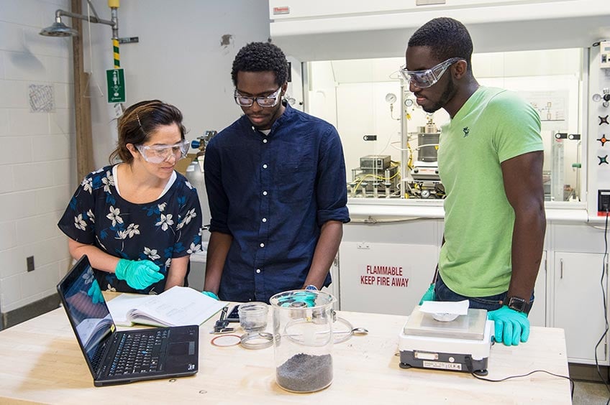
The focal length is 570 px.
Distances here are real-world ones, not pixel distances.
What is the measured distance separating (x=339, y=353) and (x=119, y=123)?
47.6 inches

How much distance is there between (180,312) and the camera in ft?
5.72

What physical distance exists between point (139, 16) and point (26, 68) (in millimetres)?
852

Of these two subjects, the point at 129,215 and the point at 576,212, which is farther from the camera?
the point at 576,212

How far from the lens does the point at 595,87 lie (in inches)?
112

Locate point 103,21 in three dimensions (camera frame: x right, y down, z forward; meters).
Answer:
(-1.42, -1.28, 4.01)

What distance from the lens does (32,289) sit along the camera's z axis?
3.99 metres

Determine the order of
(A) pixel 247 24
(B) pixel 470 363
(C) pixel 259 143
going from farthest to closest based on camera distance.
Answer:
(A) pixel 247 24
(C) pixel 259 143
(B) pixel 470 363

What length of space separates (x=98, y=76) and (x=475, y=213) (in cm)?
344

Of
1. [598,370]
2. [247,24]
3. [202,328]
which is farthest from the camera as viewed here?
[247,24]

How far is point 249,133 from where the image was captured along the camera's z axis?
2016 millimetres

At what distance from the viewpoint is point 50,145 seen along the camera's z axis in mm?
4082

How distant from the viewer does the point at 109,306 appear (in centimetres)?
185

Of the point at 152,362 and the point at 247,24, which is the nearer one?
the point at 152,362

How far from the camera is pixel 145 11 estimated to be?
404 cm

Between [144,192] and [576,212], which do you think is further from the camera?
[576,212]

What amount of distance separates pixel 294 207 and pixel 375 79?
5.96 feet

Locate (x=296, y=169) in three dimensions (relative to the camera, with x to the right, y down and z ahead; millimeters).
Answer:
(-31, -116, 1965)

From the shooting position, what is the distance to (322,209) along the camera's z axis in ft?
6.54

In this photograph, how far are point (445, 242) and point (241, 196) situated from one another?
72 centimetres

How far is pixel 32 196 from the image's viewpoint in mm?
3955

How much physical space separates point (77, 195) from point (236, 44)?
2135mm

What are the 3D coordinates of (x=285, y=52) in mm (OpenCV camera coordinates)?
(-113, -859, 3240)
